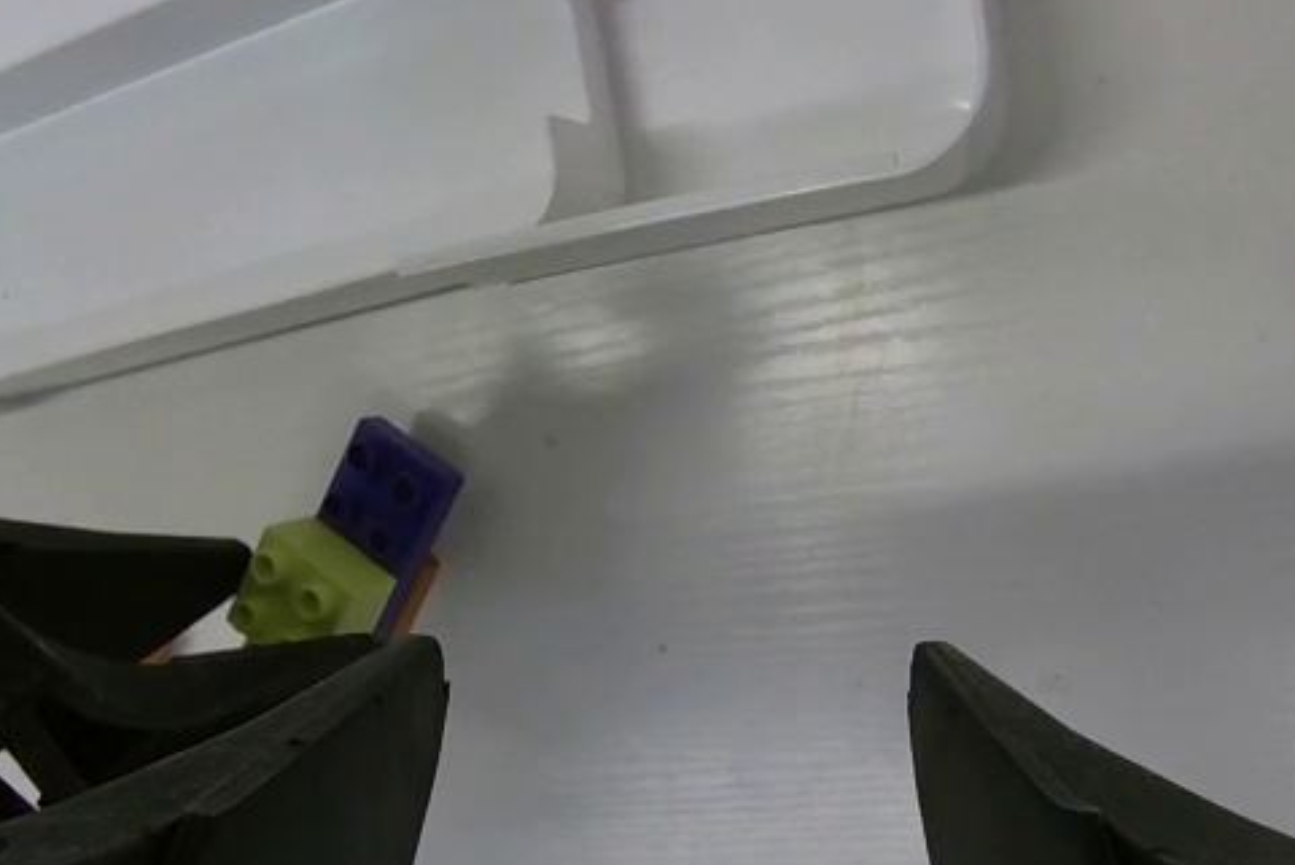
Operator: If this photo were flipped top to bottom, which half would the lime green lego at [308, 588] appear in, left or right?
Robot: Left.
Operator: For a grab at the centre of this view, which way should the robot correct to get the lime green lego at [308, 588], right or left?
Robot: Left.
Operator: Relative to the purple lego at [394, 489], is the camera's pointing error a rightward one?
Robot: Yes.
